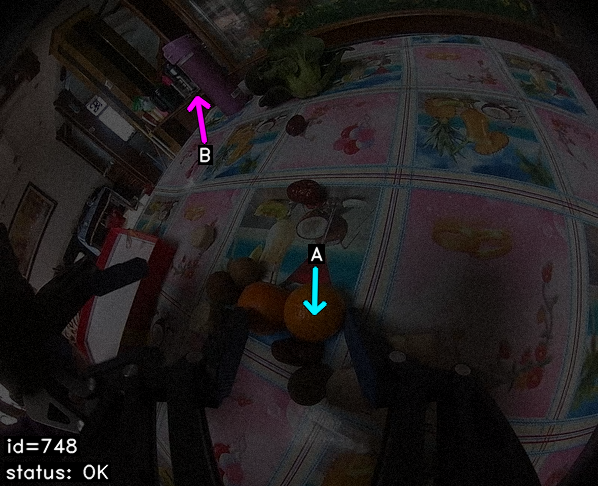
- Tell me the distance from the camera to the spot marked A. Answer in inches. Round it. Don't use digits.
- Four inches
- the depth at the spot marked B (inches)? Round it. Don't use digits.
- Forty-four inches
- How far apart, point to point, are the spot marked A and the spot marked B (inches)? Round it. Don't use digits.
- Sixty-one inches
